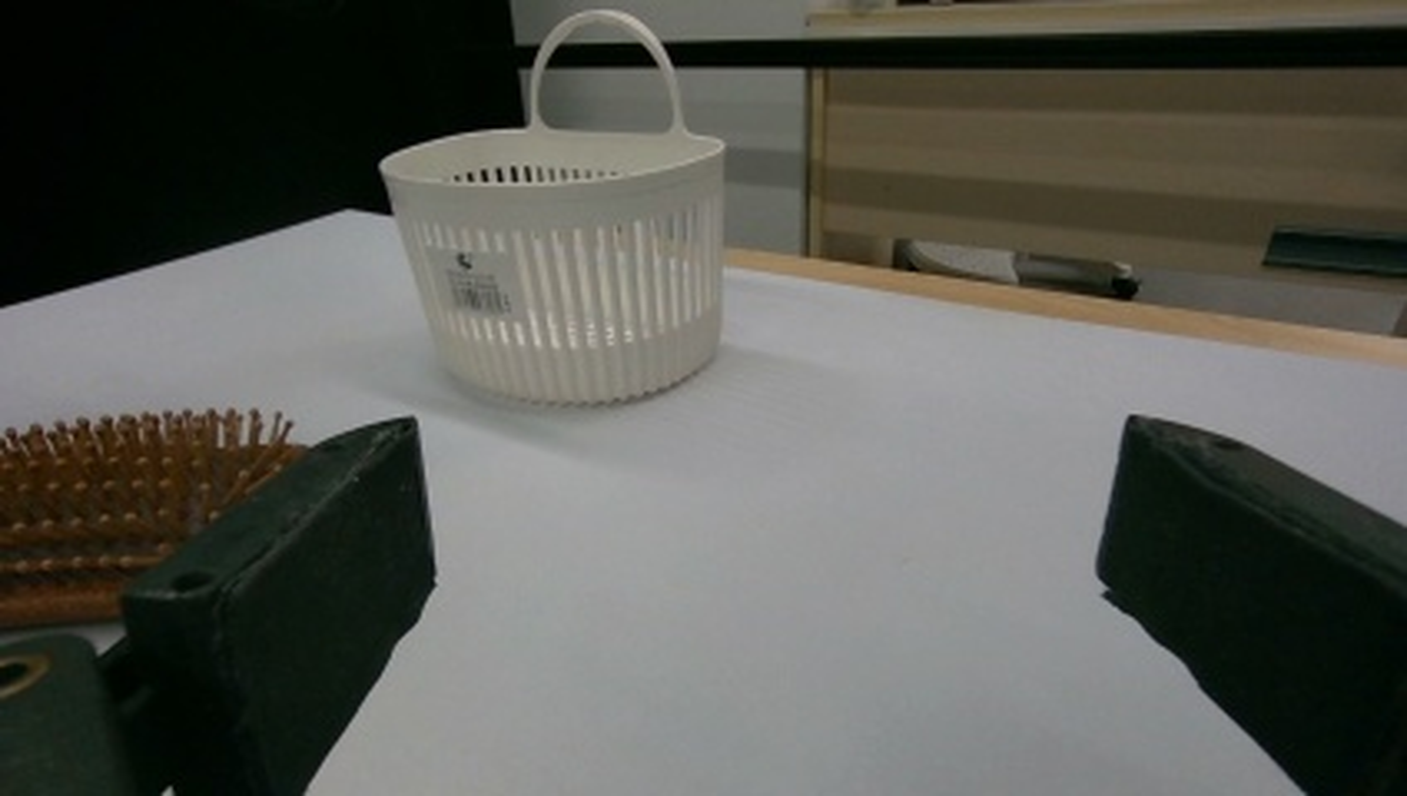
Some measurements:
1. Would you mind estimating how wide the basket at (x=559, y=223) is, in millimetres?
140 millimetres.
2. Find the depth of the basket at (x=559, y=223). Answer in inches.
10.9 inches.
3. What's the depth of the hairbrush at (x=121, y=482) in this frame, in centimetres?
23.3 centimetres.
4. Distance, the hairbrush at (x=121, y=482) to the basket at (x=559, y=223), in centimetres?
17.0 centimetres.
